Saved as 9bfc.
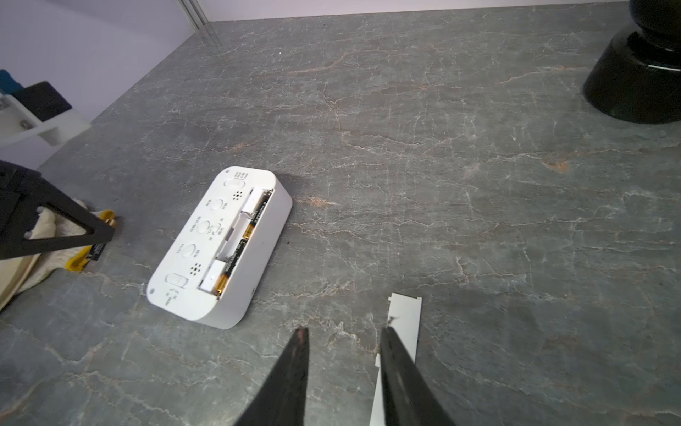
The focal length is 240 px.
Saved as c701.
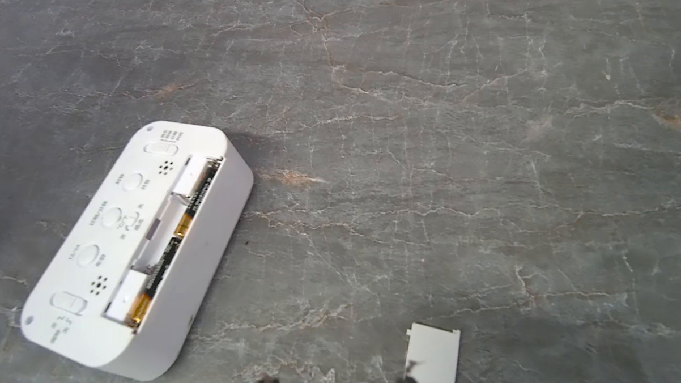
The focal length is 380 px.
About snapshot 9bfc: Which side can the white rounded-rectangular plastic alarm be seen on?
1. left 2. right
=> 1
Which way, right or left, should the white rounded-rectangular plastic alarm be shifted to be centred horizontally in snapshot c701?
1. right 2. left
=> 1
